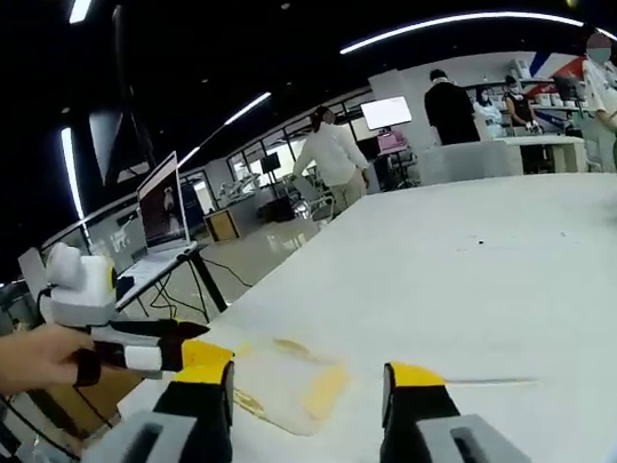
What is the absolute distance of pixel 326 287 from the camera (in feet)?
1.487

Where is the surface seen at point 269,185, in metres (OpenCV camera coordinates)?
(-0.846, -0.992, 5.094)

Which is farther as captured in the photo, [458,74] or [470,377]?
[458,74]

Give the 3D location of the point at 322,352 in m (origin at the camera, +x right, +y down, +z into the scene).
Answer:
(0.019, 0.159, 0.289)

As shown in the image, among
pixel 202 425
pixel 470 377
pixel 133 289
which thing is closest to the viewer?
pixel 202 425

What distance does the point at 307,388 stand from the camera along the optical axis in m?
0.236

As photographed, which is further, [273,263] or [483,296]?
[273,263]

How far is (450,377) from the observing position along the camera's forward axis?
179 millimetres

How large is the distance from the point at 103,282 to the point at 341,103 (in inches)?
224.10

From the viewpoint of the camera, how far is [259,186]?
508.5cm

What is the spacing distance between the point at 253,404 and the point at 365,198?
1021mm

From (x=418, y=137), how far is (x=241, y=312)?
181.26 inches

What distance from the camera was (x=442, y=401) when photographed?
0.203 feet

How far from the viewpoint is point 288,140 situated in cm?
537.0

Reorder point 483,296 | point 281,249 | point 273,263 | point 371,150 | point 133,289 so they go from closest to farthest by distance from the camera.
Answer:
point 483,296
point 133,289
point 273,263
point 281,249
point 371,150

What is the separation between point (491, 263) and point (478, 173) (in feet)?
2.290

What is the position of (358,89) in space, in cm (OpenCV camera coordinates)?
(108.7, -312.4, 454.5)

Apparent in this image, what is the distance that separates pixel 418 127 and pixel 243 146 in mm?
4008

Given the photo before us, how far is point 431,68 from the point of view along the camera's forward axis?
345.8 centimetres

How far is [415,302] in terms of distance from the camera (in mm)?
318

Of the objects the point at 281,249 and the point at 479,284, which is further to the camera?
the point at 281,249

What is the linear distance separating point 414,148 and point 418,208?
4040mm

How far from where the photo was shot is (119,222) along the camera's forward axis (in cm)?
416.1
